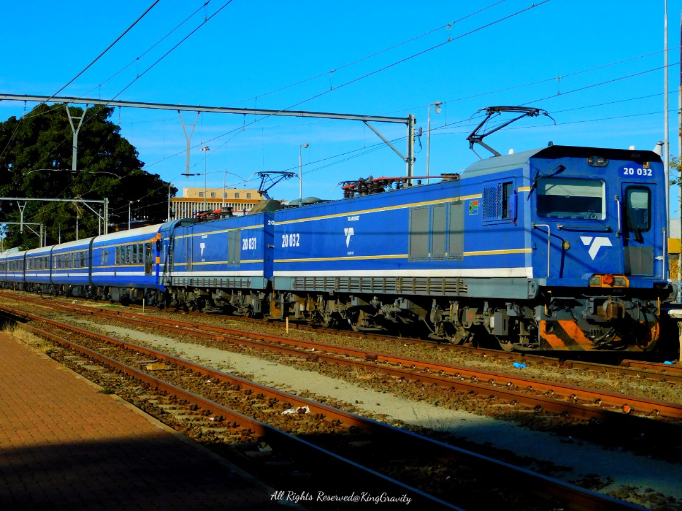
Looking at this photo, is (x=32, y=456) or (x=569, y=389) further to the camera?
(x=569, y=389)

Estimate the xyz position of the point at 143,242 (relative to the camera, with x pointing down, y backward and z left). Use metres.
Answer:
(-0.62, -35.19, 9.28)

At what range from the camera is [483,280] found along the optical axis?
46.6 feet

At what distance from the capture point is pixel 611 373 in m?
12.4

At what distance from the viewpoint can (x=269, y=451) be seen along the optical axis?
7672 millimetres

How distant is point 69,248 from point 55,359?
115ft

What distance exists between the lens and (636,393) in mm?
10576

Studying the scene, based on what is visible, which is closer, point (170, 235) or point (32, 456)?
point (32, 456)

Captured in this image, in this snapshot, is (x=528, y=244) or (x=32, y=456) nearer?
(x=32, y=456)

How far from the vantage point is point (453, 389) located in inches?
426

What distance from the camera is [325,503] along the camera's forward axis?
5.92 meters

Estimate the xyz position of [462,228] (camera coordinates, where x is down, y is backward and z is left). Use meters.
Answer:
(-0.54, -14.94, -2.42)

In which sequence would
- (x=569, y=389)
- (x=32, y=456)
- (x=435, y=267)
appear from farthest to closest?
(x=435, y=267) > (x=569, y=389) > (x=32, y=456)

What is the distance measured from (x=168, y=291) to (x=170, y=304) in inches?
28.8

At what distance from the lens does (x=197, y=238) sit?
2985 cm

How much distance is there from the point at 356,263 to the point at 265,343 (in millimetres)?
3171

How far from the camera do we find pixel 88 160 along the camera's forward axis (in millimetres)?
67573

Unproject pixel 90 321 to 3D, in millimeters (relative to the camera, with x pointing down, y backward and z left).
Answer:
(2353, -26582, 8895)

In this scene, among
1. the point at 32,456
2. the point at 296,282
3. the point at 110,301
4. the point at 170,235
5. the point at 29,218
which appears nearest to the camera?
the point at 32,456

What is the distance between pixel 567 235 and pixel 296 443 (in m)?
7.71

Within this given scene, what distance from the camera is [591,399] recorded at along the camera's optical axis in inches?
386

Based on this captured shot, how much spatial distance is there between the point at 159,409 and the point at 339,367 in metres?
4.22

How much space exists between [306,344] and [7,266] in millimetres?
62770
